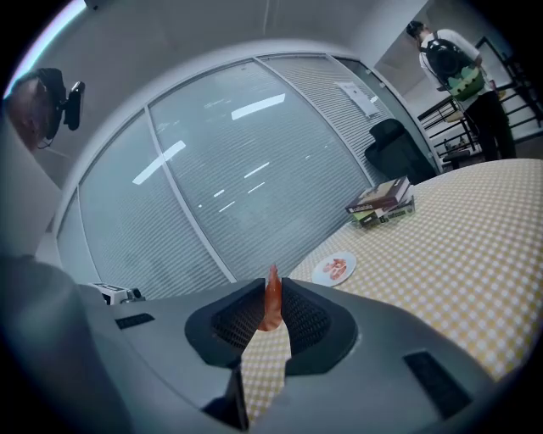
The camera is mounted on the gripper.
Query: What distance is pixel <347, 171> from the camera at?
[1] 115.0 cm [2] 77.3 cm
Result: [2] 77.3 cm
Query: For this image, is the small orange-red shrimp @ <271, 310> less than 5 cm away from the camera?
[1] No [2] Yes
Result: [1] No
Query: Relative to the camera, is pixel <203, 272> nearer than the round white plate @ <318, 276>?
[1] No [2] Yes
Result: [1] No
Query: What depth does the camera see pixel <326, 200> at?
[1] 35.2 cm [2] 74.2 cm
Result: [2] 74.2 cm
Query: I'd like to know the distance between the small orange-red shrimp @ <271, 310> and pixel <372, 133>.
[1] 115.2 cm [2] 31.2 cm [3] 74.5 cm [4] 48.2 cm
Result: [1] 115.2 cm
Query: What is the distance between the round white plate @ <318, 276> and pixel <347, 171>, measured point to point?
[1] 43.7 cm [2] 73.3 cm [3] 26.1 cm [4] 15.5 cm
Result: [2] 73.3 cm
